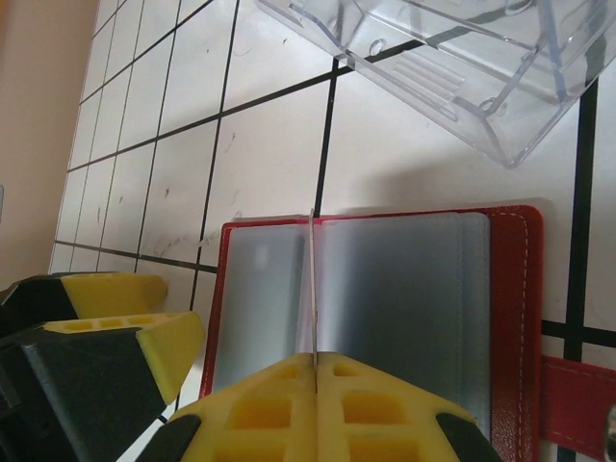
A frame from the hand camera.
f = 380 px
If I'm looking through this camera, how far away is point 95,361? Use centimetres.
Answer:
13.9 centimetres
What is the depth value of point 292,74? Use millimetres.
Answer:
201 millimetres
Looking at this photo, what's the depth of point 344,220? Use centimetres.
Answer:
15.3 centimetres
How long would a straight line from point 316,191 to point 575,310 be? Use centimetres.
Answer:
10.9 centimetres
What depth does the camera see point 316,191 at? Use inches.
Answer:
6.9 inches
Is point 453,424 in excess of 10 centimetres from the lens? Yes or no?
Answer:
no
